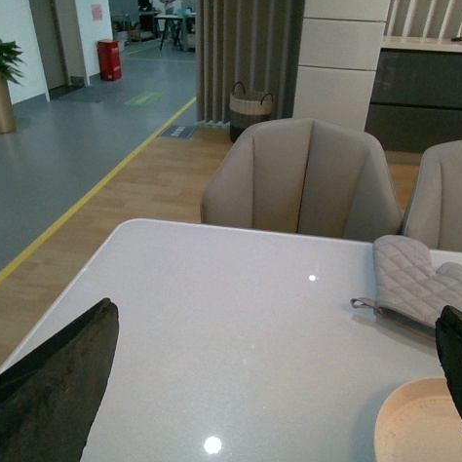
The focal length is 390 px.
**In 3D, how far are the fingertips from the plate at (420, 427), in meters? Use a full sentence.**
Right now, the plate at (420, 427) is 0.45 meters from the gripper tips.

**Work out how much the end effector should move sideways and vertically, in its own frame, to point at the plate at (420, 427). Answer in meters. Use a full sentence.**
The alignment correction needed for the plate at (420, 427) in the gripper's frame is 0.20 meters to the right and 0.35 meters down.

